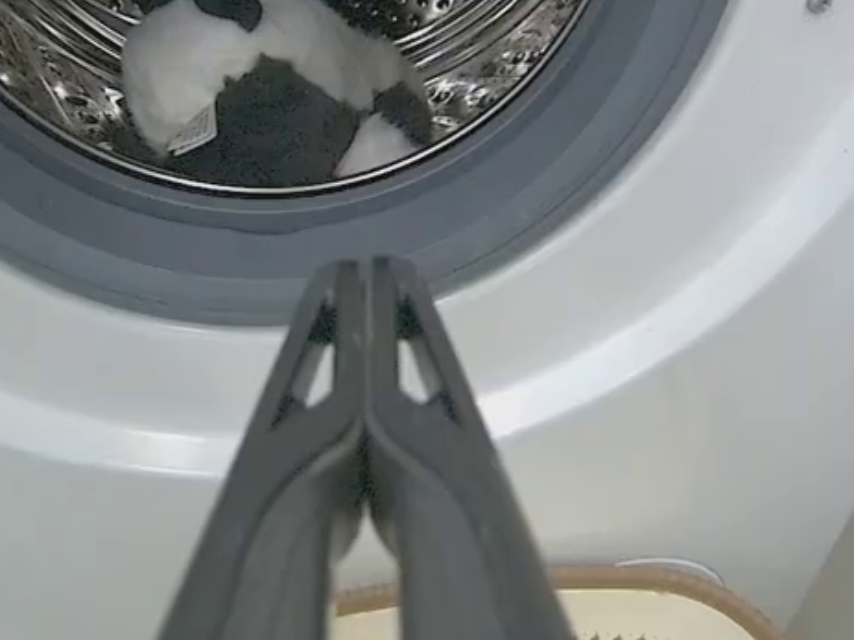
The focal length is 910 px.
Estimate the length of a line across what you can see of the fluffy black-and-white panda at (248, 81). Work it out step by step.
True span ≈ 20.0 cm
Endpoints: (122, 79), (418, 85)
Apparent span = √((418 - 122)² + (85 - 79)²) = 296 px
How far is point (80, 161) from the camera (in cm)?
44.2
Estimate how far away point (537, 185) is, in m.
0.377
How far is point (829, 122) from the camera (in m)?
0.364
